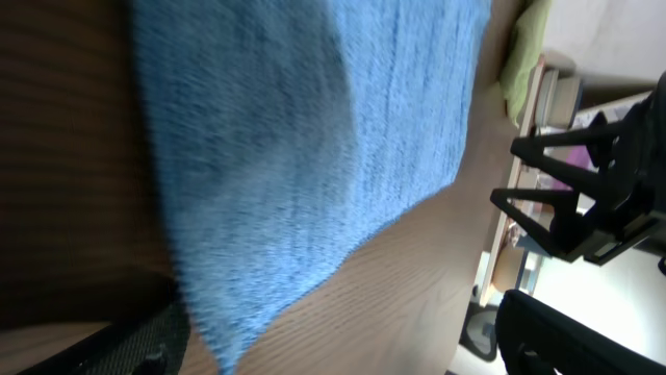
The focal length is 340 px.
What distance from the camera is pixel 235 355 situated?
0.378ft

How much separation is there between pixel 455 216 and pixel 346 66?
0.317m

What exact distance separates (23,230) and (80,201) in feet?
0.034

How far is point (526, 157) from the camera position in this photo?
252mm

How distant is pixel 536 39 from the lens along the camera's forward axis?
472 millimetres

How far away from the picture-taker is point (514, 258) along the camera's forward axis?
3.576 ft

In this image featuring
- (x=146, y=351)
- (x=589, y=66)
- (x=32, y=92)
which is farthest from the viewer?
(x=589, y=66)

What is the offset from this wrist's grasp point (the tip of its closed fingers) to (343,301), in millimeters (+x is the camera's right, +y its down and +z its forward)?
(6, 31, 98)

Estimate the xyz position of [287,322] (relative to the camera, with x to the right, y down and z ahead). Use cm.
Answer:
(-2.1, 5.9, 14.9)

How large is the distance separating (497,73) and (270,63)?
42.4 cm

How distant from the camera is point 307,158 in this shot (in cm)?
12.7

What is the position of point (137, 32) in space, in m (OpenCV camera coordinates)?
(-0.042, -0.033, 0.071)

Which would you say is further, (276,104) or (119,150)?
(276,104)

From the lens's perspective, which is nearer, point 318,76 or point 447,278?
point 318,76

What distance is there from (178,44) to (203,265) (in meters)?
0.059

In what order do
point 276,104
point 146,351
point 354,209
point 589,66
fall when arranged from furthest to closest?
1. point 589,66
2. point 354,209
3. point 276,104
4. point 146,351

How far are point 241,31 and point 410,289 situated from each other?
276 millimetres

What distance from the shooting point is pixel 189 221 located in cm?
9.1

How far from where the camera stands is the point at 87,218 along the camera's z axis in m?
0.072

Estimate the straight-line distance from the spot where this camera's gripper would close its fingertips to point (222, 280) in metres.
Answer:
0.036

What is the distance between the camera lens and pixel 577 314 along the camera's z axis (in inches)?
119.38

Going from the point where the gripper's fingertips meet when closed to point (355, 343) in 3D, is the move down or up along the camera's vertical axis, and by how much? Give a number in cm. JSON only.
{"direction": "down", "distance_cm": 7.0}

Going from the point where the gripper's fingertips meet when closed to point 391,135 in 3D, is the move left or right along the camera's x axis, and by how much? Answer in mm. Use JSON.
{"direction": "right", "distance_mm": 32}

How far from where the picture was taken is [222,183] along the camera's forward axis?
9.6 centimetres

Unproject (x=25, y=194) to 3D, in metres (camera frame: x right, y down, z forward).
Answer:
(-0.058, 0.001, 0.063)

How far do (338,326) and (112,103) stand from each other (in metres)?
0.166
